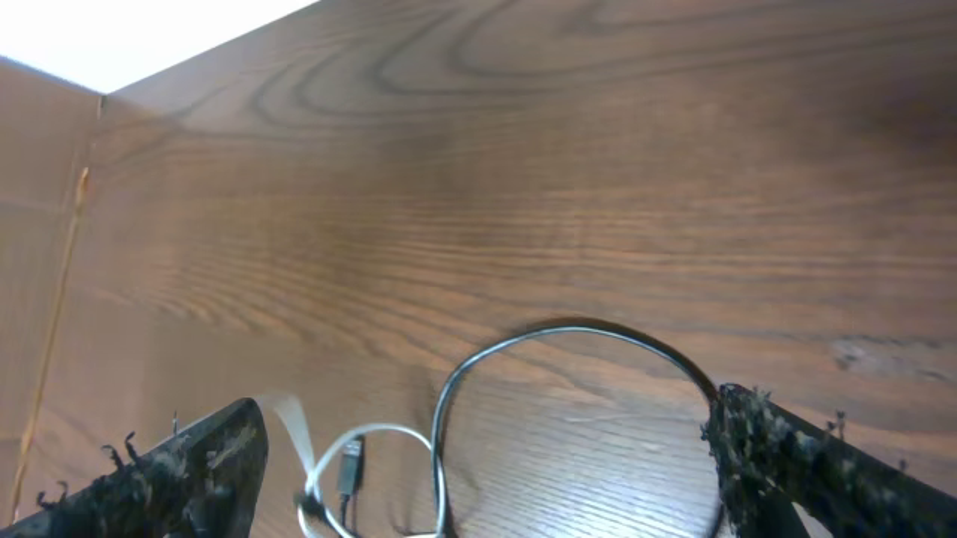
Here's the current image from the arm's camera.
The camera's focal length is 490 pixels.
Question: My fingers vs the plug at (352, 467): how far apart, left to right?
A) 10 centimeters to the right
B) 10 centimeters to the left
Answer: B

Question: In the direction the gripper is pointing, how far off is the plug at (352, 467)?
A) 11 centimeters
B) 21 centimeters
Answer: B

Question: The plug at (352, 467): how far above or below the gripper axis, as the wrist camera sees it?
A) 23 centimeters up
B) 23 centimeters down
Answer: B

